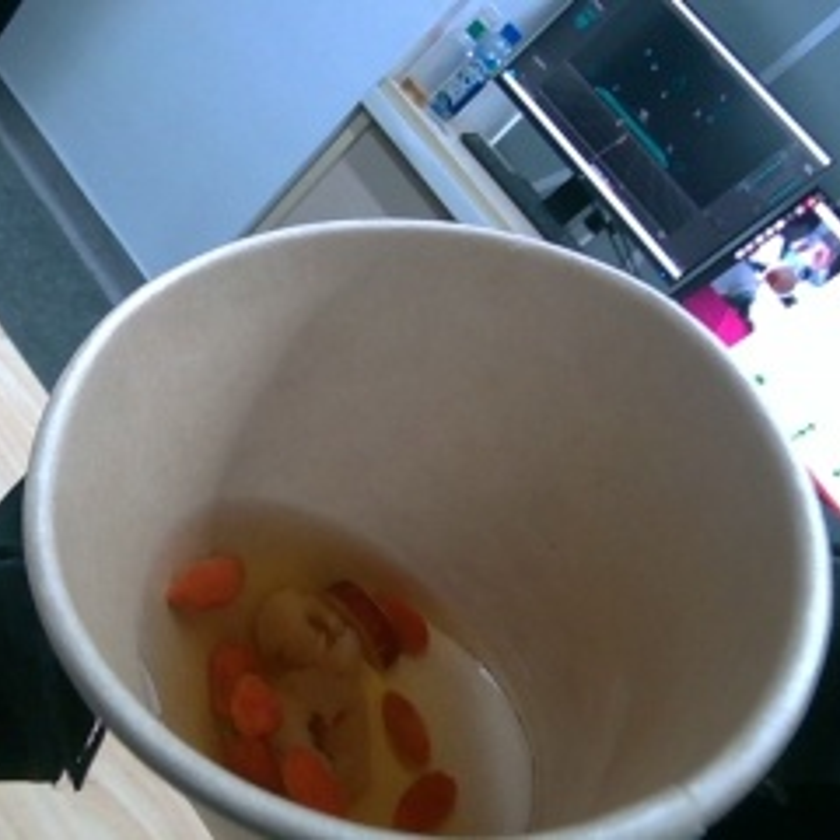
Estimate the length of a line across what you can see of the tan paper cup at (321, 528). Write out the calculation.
Physical size ~ 7.2 cm
Opposite edges: (26, 528), (820, 528)
Apparent size = 820 - 26 = 794 px
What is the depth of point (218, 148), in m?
1.527
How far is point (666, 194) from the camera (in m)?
1.556
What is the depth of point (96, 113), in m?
1.637
